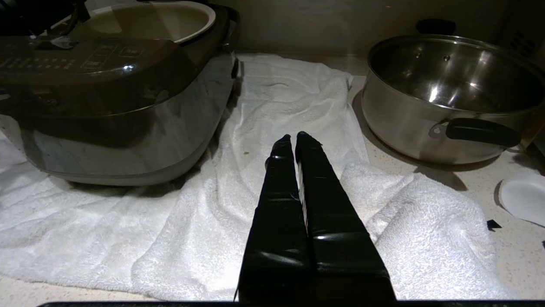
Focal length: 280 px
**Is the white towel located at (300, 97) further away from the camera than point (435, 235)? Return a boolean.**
true

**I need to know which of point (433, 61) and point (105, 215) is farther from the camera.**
point (433, 61)

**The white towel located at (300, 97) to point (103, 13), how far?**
36.0 cm

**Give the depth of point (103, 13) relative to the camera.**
46.0 cm

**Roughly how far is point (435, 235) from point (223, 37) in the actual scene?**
36.4 cm

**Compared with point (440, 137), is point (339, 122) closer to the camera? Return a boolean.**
false

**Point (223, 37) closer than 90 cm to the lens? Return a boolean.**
true

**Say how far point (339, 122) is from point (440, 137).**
16.4 cm

